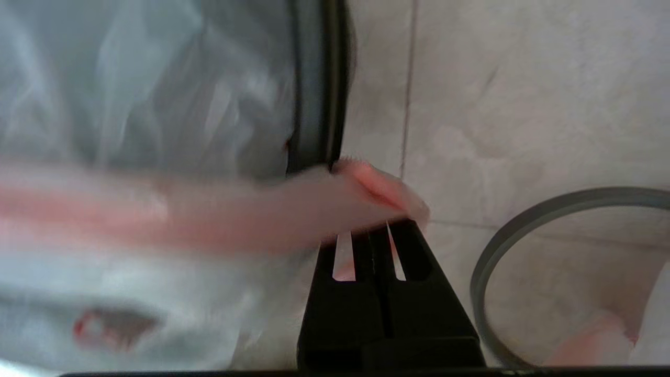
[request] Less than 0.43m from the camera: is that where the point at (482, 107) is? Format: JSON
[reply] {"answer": true}
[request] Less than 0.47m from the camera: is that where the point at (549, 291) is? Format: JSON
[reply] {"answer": true}
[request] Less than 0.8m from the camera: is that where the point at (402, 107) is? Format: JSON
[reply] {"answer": true}
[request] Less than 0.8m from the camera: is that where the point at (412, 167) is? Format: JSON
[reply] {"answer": true}
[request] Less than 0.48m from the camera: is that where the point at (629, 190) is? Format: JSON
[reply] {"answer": true}
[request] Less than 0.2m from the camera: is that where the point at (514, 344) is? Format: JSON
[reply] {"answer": false}
